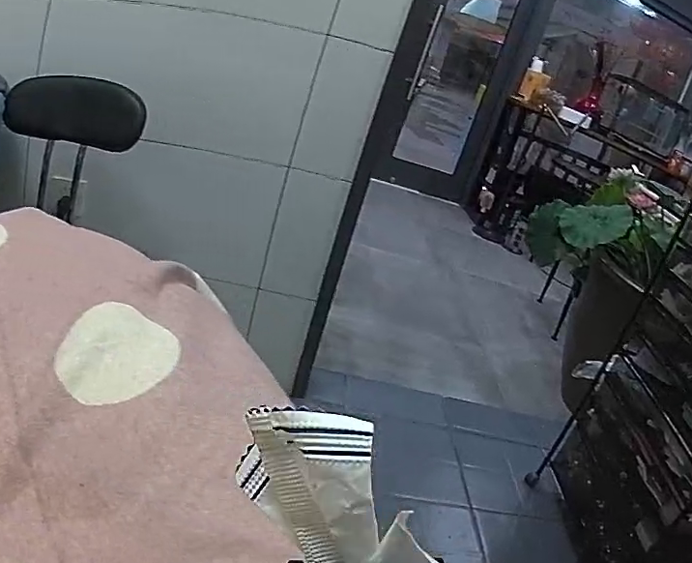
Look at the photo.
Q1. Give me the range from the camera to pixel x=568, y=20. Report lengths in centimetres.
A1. The depth is 394 cm.

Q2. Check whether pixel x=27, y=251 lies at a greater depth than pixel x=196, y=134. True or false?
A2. False

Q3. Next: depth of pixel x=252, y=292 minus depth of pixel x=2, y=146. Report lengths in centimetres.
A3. About 29 cm further away.

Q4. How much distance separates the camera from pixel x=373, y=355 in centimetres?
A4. Its depth is about 212 cm.

